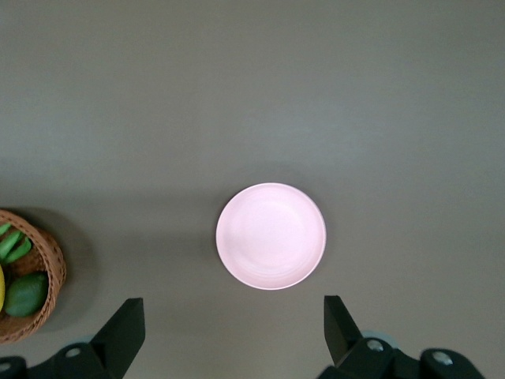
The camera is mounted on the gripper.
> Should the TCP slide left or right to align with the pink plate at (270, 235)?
right
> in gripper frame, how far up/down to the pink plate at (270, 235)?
7.1 cm down
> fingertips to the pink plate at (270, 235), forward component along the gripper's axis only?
40.1 cm
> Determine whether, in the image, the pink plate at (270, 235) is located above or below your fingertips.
above
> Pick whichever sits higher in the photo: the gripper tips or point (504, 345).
the gripper tips
